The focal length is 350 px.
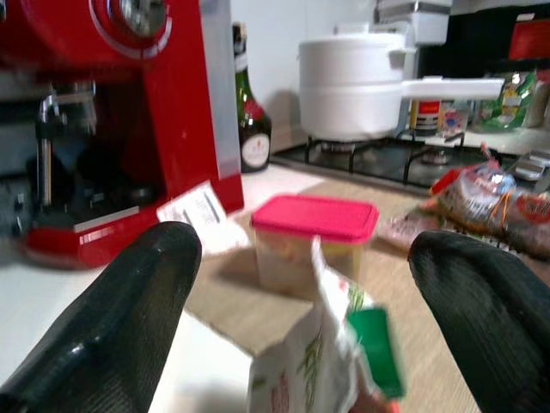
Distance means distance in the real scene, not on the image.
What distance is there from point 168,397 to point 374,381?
13.9cm

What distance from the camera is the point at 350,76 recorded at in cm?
56.1

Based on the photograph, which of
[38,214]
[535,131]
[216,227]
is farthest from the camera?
[535,131]

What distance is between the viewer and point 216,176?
1.335 ft

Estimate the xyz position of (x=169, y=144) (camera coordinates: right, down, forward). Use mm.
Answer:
(-109, -65, 360)

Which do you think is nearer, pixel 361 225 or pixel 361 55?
pixel 361 225

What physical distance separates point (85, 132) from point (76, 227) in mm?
109

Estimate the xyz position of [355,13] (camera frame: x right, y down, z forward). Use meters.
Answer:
(0.201, -0.487, 0.871)

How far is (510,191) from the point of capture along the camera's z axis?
0.285 metres

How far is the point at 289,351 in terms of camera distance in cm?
14.3

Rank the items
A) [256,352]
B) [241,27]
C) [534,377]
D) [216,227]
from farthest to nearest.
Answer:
[241,27]
[216,227]
[256,352]
[534,377]

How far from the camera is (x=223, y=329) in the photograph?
0.243 metres

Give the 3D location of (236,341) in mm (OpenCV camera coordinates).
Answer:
(-26, 89, 232)

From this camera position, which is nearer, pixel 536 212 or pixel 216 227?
pixel 536 212

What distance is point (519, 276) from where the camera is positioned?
0.213 ft

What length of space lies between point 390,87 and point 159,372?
0.601m

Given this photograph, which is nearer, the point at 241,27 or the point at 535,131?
the point at 241,27

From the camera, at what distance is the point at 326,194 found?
19.27 inches

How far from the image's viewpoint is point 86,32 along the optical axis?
280mm

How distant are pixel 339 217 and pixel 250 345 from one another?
0.111m

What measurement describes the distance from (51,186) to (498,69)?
0.880m

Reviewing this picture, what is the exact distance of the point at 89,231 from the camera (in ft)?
1.067

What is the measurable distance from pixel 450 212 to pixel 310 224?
0.143 m
